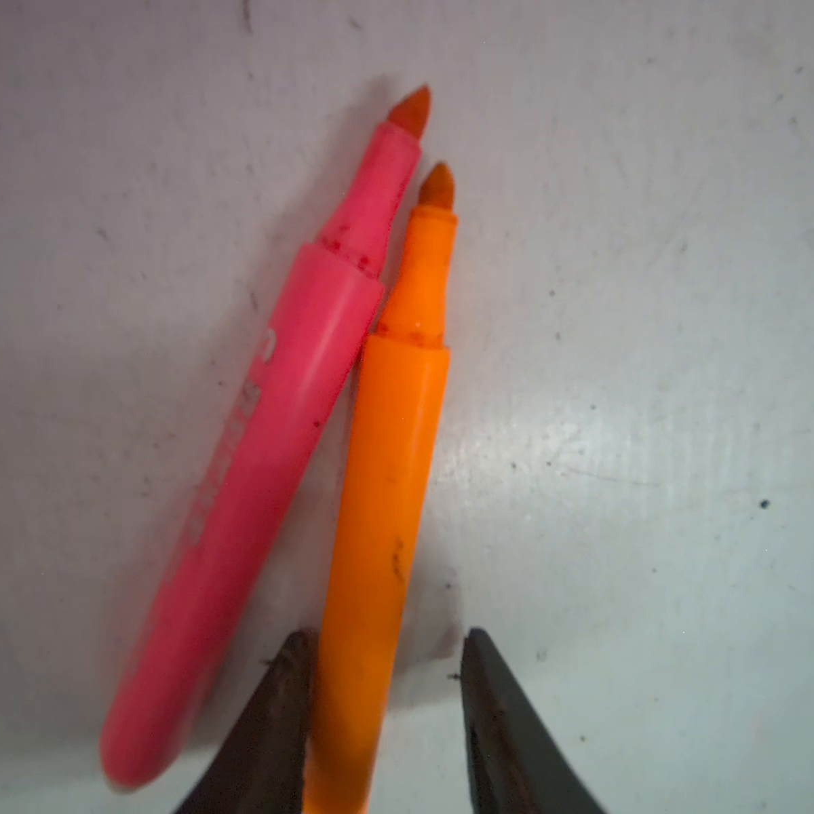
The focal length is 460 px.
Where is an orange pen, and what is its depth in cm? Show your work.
Location: (386, 458)
Edges: (344, 484), (424, 496)
Span in the image = sqrt((424 - 344)^2 + (496 - 484)^2) = 81 px
Real span: about 1.4 cm
Distance from the camera = focal length * real span / span in the image = 460 * 1.4 / 81 = 8.0 cm
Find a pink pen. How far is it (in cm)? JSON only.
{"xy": [252, 458], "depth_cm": 7.3}
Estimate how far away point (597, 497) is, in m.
0.10
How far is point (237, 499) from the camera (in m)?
0.07
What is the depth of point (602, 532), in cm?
10.1
